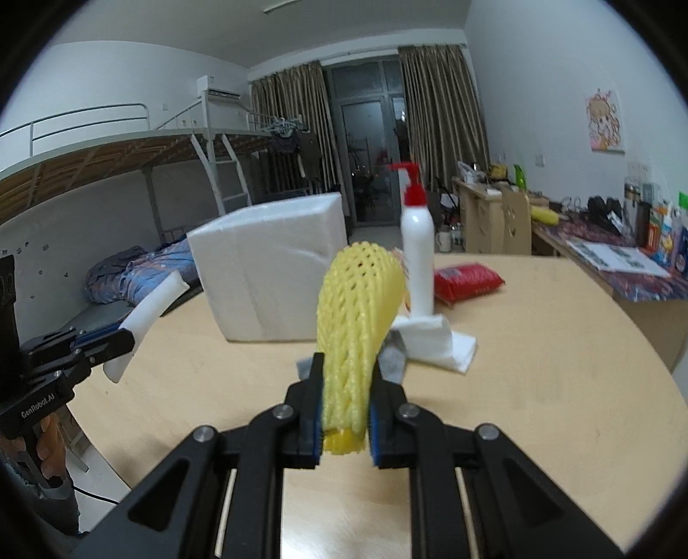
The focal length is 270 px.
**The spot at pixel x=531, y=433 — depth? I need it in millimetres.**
The depth is 158 mm.

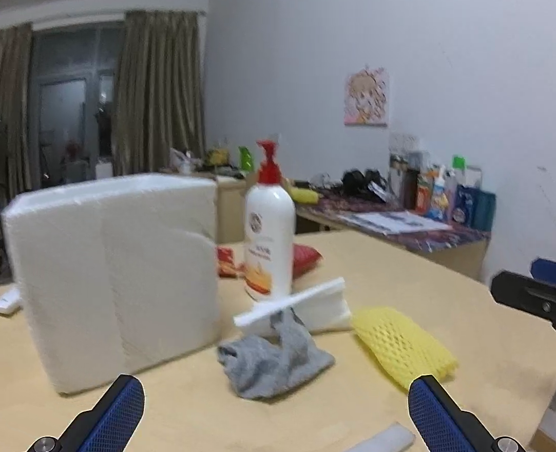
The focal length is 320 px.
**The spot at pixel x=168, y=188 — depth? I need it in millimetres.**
The depth is 233 mm.

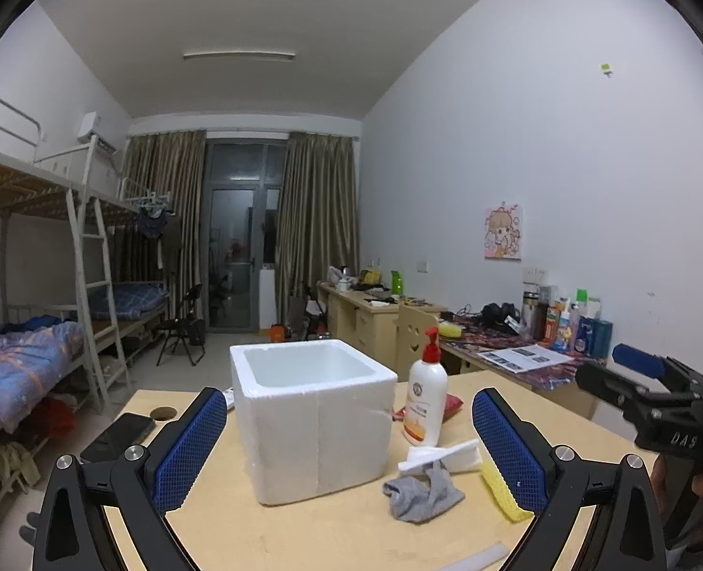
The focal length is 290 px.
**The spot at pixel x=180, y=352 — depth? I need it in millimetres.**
The depth is 2701 mm.

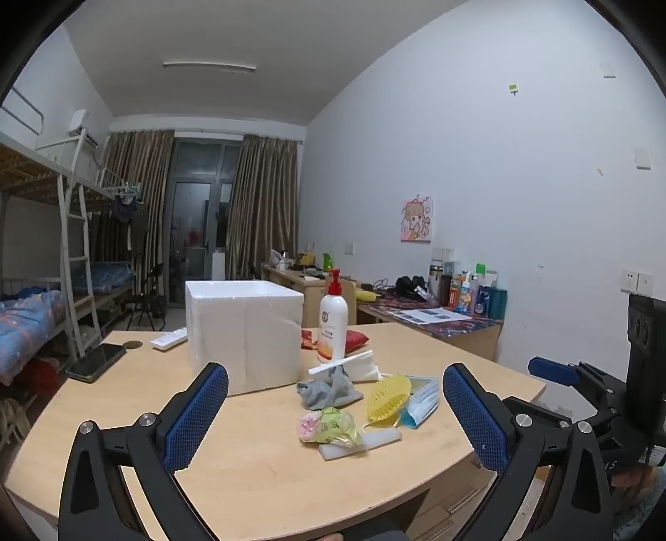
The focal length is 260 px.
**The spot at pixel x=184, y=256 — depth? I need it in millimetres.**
The depth is 3340 mm.

